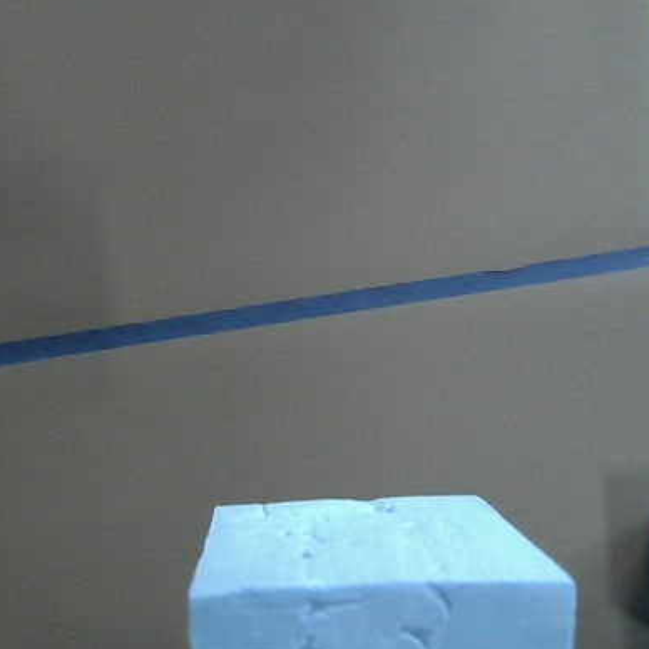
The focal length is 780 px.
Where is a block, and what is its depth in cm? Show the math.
Position in the image: (392, 601)
Opposite edges: (189, 602), (574, 602)
Apparent span = 574 − 189 = 385 px
True span ≈ 6.8 cm
Depth = focal length × true span / apparent span = 780 × 6.8 / 385 = 13.8 cm
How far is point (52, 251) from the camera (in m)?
0.337
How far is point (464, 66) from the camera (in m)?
0.359
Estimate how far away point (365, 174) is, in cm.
35.4
